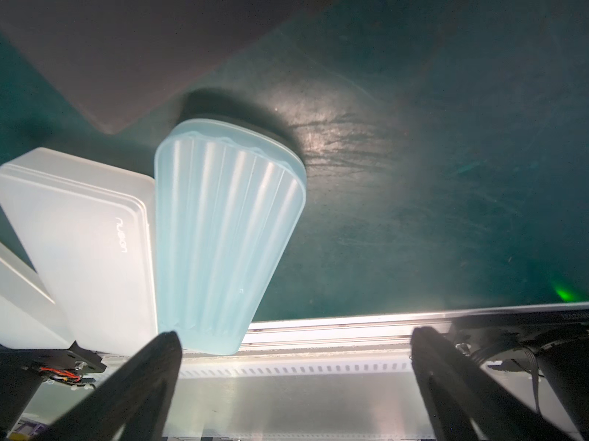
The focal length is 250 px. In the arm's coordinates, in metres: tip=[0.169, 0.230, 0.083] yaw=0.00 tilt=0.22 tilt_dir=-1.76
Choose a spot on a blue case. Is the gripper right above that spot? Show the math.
Blue case: pixel (221, 244)
Spot straight below the gripper: (297, 213)
Error right in the picture ≈ -0.045 m
Error up in the picture ≈ -0.007 m
Picture right, in the arm's axes = (cos(yaw), sin(yaw)) = (cos(0.00), sin(0.00)) = (1.000, 0.000)
Picture up, in the arm's axes = (-sin(yaw), cos(yaw)) = (0.000, 1.000)
Move = error right · picture right + error up · picture up = -0.045 · (1.000, 0.000) + (-0.007) · (0.000, 1.000) = (-0.045, -0.007) m
New position = tip + move = (0.169, 0.230) + (-0.045, -0.007) = (0.124, 0.223) m
Distance to move = √((-0.045)² + (-0.007)²) = 0.046 m
Lined up (within 0.02 m)? 0.046 ≥ 0.02, so no
